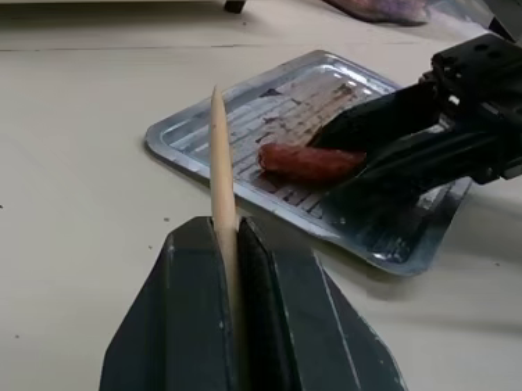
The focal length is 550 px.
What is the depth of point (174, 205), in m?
0.233
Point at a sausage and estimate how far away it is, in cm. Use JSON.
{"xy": [297, 164], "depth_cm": 26.2}
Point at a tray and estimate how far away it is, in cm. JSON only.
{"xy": [286, 103], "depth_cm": 34.8}
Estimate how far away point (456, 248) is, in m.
0.256
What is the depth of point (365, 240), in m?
0.237
